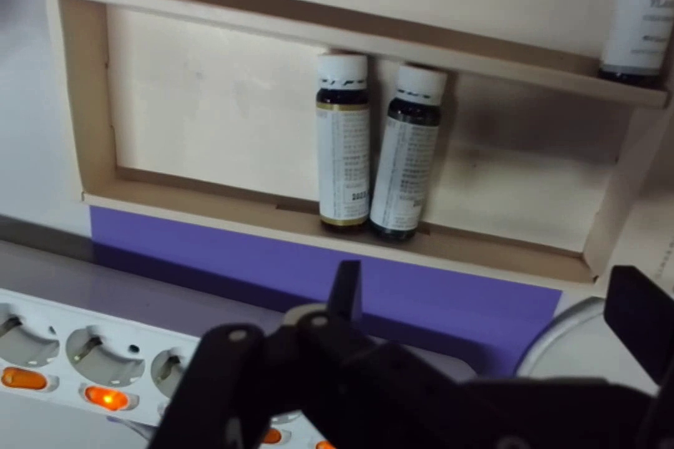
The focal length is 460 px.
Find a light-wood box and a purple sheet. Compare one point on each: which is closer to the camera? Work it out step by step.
Light-wood box: pixel (581, 169), depth ≈ 22.4 cm
Purple sheet: pixel (470, 317), depth ≈ 26.4 cm
Depths: 22.4 < 26.4
Answer: light-wood box
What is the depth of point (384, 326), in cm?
26.7
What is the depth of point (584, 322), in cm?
26.3
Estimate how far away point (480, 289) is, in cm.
25.5
